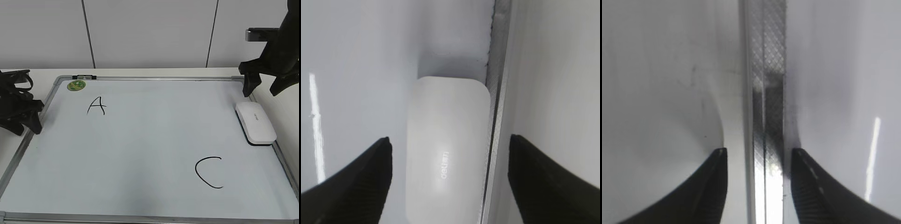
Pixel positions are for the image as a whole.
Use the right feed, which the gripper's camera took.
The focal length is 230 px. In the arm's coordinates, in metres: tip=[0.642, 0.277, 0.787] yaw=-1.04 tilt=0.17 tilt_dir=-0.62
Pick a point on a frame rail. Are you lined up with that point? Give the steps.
Frame rail: at (766, 93)
Spot straight below the gripper: (755, 163)
Error right in the picture ≈ 0.005 m
Error up in the picture ≈ 0.039 m
Picture right, in the arm's axes = (cos(yaw), sin(yaw)) = (cos(-1.04), sin(-1.04)) = (0.506, -0.862)
Picture up, in the arm's axes = (-sin(yaw), cos(yaw)) = (0.862, 0.506)
Move = error right · picture right + error up · picture up = 0.005 · (0.506, -0.862) + 0.039 · (0.862, 0.506) = (0.036, 0.015) m
Target = tip + move = (0.642, 0.277) + (0.036, 0.015) = (0.678, 0.292) m
Distance to move = √(0.036² + 0.015²) = 0.039 m
Lined up (within 0.02 m)? 0.039 ≥ 0.02, so no
